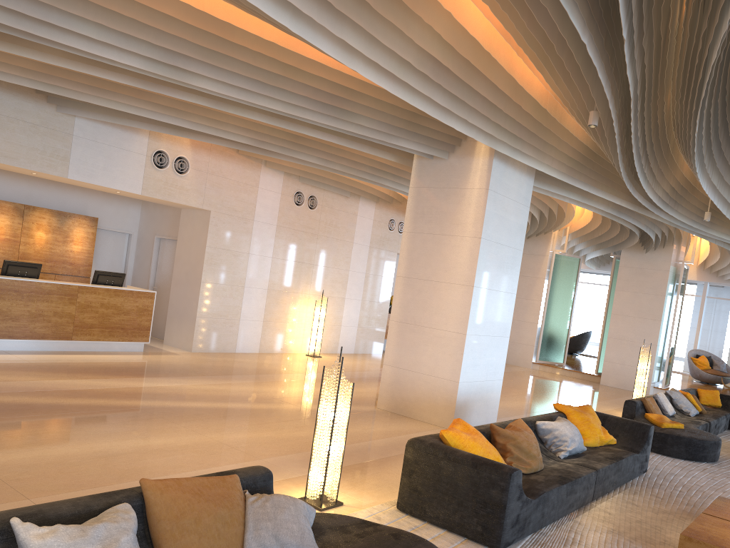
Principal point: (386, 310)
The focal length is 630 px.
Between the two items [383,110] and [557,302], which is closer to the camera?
[383,110]

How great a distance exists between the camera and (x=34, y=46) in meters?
6.50

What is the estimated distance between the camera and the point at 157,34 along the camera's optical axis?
19.8 ft

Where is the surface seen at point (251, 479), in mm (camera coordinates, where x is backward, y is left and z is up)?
(-3445, 739, -918)

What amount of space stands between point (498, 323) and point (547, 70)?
3.88 m

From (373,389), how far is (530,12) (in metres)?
6.90

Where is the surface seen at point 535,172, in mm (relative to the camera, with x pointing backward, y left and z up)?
(-9018, -2113, 1970)

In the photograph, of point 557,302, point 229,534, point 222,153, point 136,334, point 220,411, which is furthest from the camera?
point 557,302

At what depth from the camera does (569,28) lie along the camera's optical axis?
4.44m

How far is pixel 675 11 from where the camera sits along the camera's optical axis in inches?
209

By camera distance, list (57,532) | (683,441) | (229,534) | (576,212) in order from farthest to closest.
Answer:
(576,212), (683,441), (229,534), (57,532)

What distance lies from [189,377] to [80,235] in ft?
15.2

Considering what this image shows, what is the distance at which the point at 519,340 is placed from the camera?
18317 mm

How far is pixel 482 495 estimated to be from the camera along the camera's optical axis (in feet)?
14.5

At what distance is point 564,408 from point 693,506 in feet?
5.24

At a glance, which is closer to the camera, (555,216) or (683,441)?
(683,441)

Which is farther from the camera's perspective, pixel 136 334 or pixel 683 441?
pixel 136 334

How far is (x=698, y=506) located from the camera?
6.24m

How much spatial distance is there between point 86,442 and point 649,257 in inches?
561

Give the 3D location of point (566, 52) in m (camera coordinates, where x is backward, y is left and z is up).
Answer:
(-5.01, -1.42, 2.04)

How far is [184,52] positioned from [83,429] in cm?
373

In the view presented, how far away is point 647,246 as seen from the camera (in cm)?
1535

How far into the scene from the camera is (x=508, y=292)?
8.90 m
